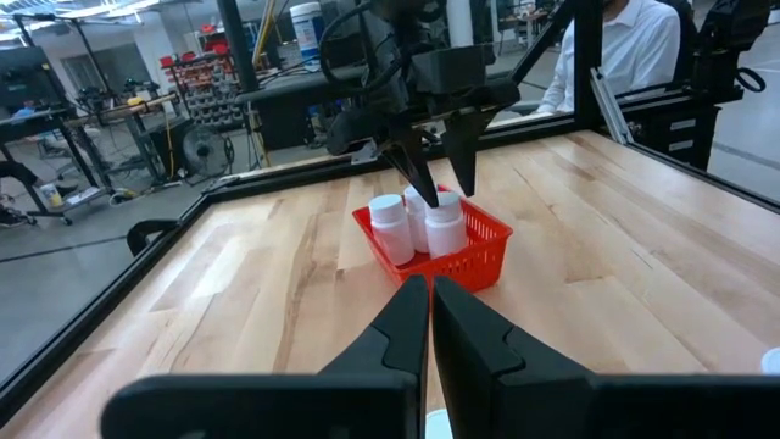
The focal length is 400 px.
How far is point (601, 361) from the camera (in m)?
0.279
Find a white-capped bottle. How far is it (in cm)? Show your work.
Location: (385, 206)
Edges: (374, 233), (409, 226)
Span in the image = √((409 − 374)² + (233 − 226)²) = 36 px
Real span ≈ 3.7 cm
Distance from the camera = focal length × real span / span in the image = 400 × 3.7 / 36 = 41.1 cm
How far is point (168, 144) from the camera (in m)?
3.260
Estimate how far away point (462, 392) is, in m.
0.075
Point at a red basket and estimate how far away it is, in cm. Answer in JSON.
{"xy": [469, 266], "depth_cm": 34.9}
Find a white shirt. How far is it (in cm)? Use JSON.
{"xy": [627, 56], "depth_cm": 85.9}
